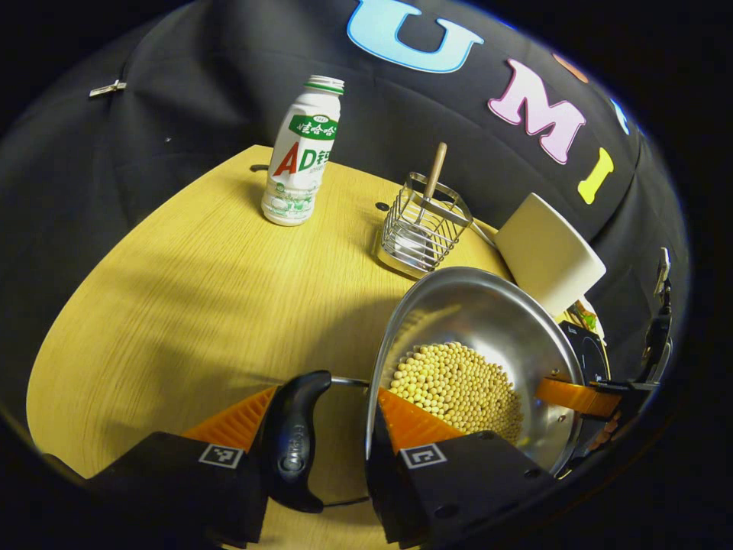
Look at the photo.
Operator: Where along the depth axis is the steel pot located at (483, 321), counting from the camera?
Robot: Looks like 23.7 centimeters.
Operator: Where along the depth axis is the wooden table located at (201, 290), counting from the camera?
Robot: Looks like 17.1 centimeters.
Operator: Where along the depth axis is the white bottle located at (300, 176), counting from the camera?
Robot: Looks like 22.6 centimeters.
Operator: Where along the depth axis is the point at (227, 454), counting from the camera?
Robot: Looks like 5.2 centimeters.
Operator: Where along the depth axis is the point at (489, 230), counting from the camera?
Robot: Looks like 56.8 centimeters.
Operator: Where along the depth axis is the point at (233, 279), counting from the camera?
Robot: Looks like 19.3 centimeters.
